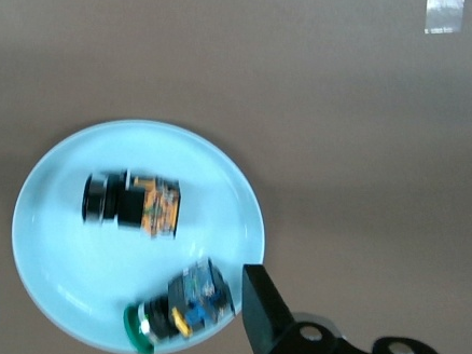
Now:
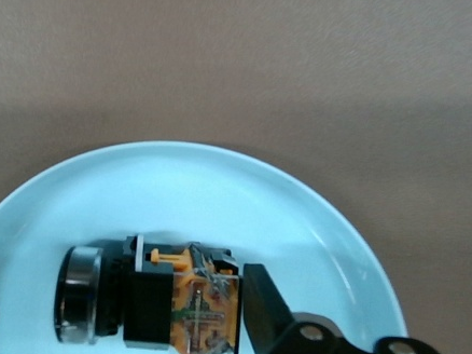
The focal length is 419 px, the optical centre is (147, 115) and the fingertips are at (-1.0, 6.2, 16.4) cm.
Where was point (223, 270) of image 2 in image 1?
[171, 189]
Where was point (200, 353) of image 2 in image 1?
[157, 229]
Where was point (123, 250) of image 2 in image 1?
[119, 178]
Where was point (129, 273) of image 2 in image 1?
[122, 190]
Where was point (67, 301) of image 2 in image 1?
[89, 200]
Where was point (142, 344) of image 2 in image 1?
[127, 224]
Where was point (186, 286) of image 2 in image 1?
[152, 197]
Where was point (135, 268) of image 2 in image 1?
[125, 187]
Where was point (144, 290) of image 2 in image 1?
[130, 197]
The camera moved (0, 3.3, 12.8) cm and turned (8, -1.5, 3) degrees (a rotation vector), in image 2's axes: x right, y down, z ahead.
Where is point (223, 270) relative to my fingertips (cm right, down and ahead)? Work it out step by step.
In image 1: (171, 189)
Lens distortion: small
With the camera's turn undone = (171, 189) rotated by (-8, 1.5, -3) degrees = (189, 250)
Parallax in x = 189 - 223 = -34 px
Pixels from centre = 189 - 147 = 42 px
Depth = (focal length * move right - pixels from centre * move ahead) / parallax = (419 * 0 - 42 * 12.8) / (-34) = (0 - 537.6) / (-34) = -537.6 / (-34) = 15.8 cm
Right of the camera = (x - centre x) * depth / focal length = (223 - 147) * 15.8 / 419 = 2.9 cm
Down from the camera = (y - centre y) * depth / focal length = (270 - 115) * 15.8 / 419 = 5.8 cm
Offset = (right, down, depth) - fingertips = (2.9, 5.8, 15.8) - (-1.0, 6.2, 16.4) = (3.9, -0.4, -0.6) cm
Between the fingers? maybe
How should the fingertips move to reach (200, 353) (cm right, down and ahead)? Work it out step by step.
In image 1: (157, 229)
Lens distortion: small
With the camera's turn undone = (157, 229) rotated by (-8, 1.5, -3) degrees = (177, 294)
Parallax in y = 294 - 353 = -59 px
Pixels from centre = 294 - 115 = 179 px
Depth = (focal length * move down - pixels from centre * move ahead) / parallax = (419 * 3.3 - 179 * 12.8) / (-59) = (1382.7 - 2291.2) / (-59) = -908.5 / (-59) = 15.4 cm
Right of the camera = (x - centre x) * depth / focal length = (200 - 147) * 15.4 / 419 = 1.9 cm
Down from the camera = (y - centre y) * depth / focal length = (353 - 115) * 15.4 / 419 = 8.7 cm
Offset = (right, down, depth) - fingertips = (1.9, 8.7, 15.4) - (-1.0, 6.2, 16.4) = (2.9, 2.5, -1.0) cm
Between the fingers? no
